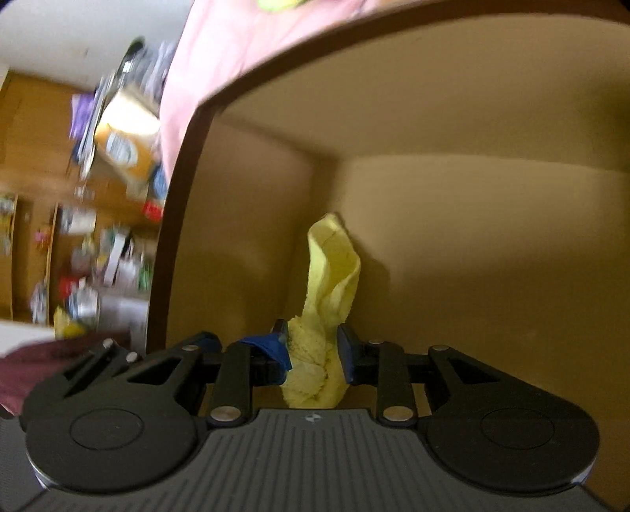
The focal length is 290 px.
Input: In this picture, how far from the camera is point (103, 80)? Answer in cm. Use a full sentence.
Output: Judging by eye, point (103, 80) is 68.6 centimetres from the camera.
Input: Which is the more faraway one, point (192, 133) or point (558, 338)? Use a full sentence.
Output: Seen from the camera, of point (192, 133) and point (558, 338) the further one is point (192, 133).
Input: Quick one: point (278, 360) or point (309, 103), which is farther out from the camera? Use a full sentence.
Output: Of point (309, 103) and point (278, 360), the camera is farther from point (309, 103).
